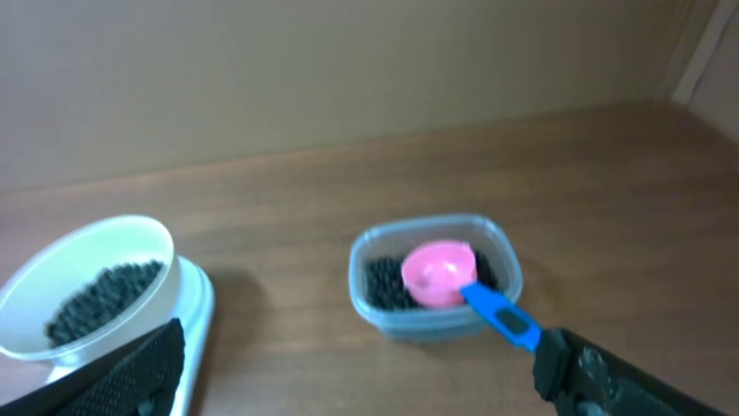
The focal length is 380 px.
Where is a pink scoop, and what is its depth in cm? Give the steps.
Pixel: (437, 270)
Opposite edges: (402, 274), (476, 274)
Apparent size = 476 - 402 = 74 px
Physical size ≈ 7.4 cm
Distance = focal length · physical size / apparent size = 380 · 7.4 / 74 = 38.0 cm
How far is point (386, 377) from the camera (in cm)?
36.0
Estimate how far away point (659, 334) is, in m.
0.353
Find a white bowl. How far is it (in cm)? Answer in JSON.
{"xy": [129, 238], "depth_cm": 43.7}
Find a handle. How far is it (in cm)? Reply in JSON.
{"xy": [504, 316], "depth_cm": 29.3}
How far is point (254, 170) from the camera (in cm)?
64.5
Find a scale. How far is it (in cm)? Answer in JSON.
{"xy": [196, 301], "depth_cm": 41.2}
